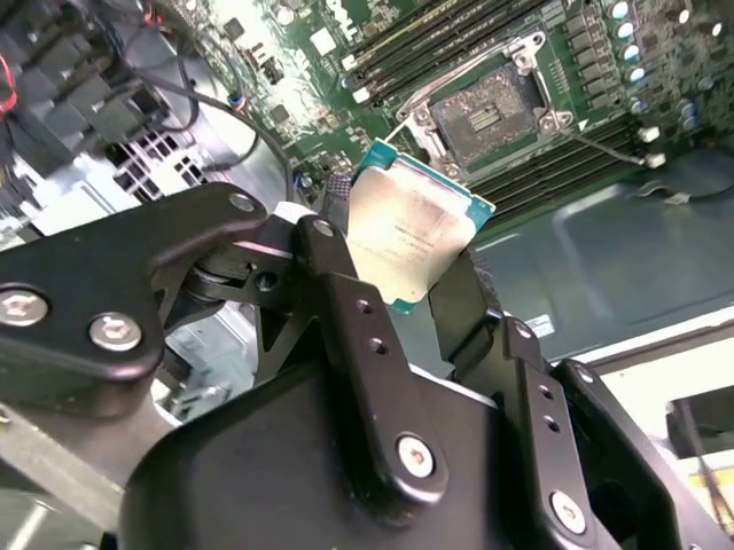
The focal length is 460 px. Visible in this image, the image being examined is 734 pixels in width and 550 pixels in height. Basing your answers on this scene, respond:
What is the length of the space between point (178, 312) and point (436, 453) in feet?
0.202

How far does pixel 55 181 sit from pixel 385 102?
0.691ft

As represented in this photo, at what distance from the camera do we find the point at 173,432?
0.197ft

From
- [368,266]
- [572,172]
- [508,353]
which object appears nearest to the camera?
[508,353]

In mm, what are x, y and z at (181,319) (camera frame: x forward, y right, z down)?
(96, -39, 10)

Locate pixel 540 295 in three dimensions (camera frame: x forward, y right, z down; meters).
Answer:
(0.289, 0.112, 0.014)

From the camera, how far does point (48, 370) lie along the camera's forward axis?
2.17 inches

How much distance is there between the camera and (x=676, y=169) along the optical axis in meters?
0.305

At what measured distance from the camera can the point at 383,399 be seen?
68 mm

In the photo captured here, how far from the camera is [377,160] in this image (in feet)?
0.454

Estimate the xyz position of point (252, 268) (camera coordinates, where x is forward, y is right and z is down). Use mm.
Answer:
(103, -25, -1)

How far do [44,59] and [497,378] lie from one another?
0.275m

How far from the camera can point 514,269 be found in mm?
321

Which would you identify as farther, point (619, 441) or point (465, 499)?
point (619, 441)

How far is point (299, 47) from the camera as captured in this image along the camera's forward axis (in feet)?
0.957

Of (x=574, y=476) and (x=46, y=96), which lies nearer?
(x=574, y=476)

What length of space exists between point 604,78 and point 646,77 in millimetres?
27

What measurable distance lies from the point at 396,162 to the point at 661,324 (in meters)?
0.174

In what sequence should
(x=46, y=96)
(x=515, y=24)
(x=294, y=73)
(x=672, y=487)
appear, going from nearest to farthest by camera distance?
1. (x=672, y=487)
2. (x=46, y=96)
3. (x=515, y=24)
4. (x=294, y=73)

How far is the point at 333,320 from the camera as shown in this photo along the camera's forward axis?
0.266 feet

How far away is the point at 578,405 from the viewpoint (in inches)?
4.18

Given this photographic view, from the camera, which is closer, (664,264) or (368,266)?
(368,266)
